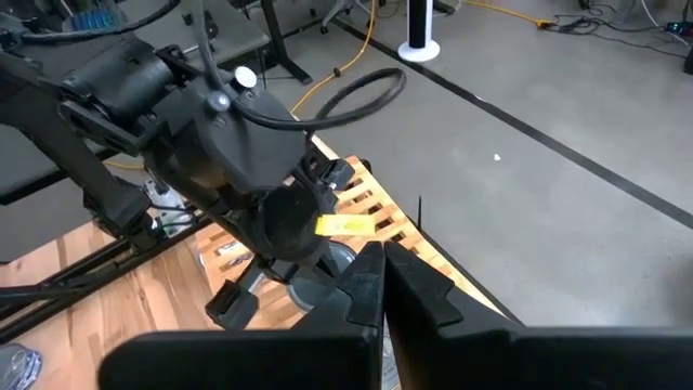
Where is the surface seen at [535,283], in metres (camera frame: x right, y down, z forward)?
(0.728, 0.349, 1.400)

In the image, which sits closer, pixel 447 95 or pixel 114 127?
pixel 114 127

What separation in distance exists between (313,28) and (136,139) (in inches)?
125.04

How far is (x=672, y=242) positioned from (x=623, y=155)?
1.664 ft

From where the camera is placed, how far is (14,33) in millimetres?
278

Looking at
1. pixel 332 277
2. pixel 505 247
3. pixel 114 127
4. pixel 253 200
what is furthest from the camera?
pixel 505 247

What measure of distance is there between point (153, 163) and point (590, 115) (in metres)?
2.30

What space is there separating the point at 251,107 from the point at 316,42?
2.94 meters

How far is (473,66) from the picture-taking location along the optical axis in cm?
238.4

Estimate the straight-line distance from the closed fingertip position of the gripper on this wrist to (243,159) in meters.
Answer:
0.13

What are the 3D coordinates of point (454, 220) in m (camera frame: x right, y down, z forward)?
(0.470, 0.114, 1.642)

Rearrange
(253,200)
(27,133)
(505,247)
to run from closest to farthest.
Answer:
1. (253,200)
2. (27,133)
3. (505,247)

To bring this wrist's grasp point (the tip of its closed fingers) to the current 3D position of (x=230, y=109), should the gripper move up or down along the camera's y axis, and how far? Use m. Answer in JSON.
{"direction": "up", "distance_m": 0.069}

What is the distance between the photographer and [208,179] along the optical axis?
22.9 centimetres

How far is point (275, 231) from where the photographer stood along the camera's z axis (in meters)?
0.26

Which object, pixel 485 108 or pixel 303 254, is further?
pixel 485 108

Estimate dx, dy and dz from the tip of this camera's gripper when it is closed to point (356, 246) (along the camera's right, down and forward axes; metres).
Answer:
(-0.007, 0.044, 0.327)

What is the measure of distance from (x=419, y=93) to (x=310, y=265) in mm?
2148

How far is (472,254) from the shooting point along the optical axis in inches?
59.92

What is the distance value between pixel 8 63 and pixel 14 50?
1.1 cm

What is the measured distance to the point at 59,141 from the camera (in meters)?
0.44

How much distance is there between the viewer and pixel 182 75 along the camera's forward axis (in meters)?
0.26

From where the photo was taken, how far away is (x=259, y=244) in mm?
274

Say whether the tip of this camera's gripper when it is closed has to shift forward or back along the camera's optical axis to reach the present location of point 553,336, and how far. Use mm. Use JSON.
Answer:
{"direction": "back", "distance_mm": 74}

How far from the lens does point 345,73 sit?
2543mm

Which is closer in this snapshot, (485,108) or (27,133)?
(27,133)

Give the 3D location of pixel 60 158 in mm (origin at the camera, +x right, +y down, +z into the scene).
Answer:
(-384, -49, 454)
